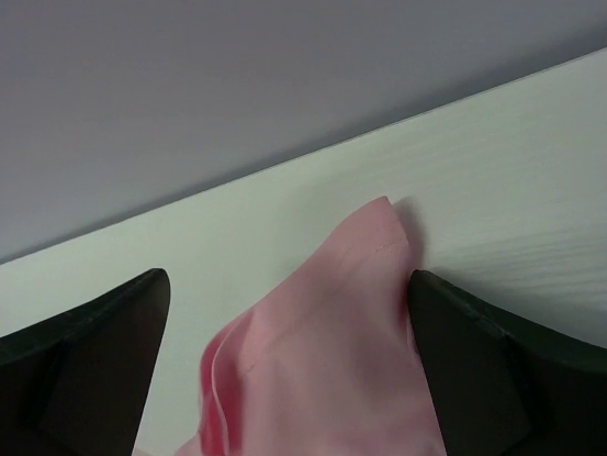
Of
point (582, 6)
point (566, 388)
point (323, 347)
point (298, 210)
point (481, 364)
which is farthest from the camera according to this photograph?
point (298, 210)

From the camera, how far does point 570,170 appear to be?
125 millimetres

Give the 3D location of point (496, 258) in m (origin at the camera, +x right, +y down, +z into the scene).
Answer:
(0.060, 0.009, 0.135)

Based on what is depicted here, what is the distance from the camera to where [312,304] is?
16.8 centimetres

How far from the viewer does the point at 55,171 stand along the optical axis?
20.1cm

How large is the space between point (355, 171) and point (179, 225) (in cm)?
11.0

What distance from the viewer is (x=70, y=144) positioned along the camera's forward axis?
176 millimetres

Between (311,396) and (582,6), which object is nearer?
(582,6)

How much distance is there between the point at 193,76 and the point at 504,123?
100 millimetres

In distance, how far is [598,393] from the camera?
0.186 feet

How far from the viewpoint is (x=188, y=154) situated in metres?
0.19

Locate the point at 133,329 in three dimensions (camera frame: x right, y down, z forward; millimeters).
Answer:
(-46, 27, 115)

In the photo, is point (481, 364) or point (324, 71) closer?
point (481, 364)

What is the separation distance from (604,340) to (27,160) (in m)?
0.23

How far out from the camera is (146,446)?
0.23 meters

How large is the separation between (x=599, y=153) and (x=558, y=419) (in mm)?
87

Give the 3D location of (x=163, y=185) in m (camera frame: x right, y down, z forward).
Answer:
(-0.073, -0.022, 0.223)

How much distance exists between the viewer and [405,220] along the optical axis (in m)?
0.15

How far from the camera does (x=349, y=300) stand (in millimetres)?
159

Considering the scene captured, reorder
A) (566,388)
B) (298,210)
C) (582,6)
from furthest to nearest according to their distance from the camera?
(298,210)
(582,6)
(566,388)

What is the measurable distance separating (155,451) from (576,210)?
0.720 feet

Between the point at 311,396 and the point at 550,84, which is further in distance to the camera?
the point at 311,396

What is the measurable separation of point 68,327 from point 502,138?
13.2 centimetres
